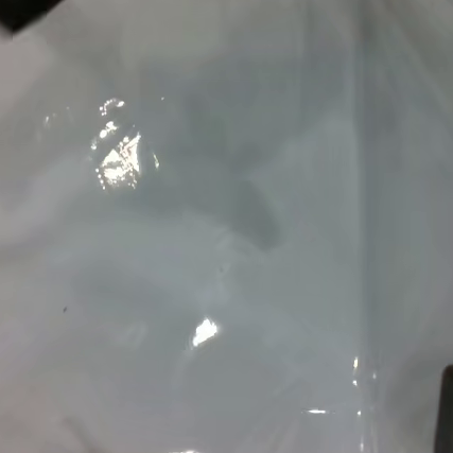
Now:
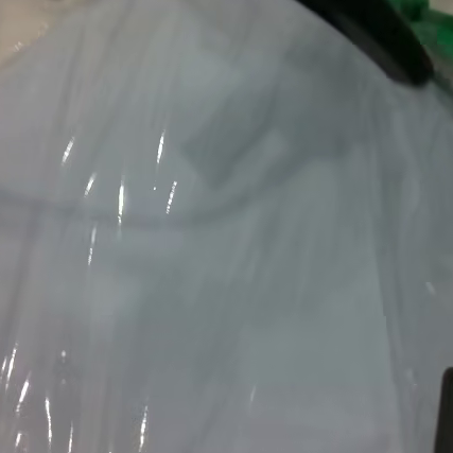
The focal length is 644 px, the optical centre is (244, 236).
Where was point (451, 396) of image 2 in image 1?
on the gripper
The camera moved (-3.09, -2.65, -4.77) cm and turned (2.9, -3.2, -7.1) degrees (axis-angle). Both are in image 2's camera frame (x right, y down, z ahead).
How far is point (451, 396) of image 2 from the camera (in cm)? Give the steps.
Same point in image 1: it moves with the camera, so can't triangulate
Depth ≈ 11.5 cm
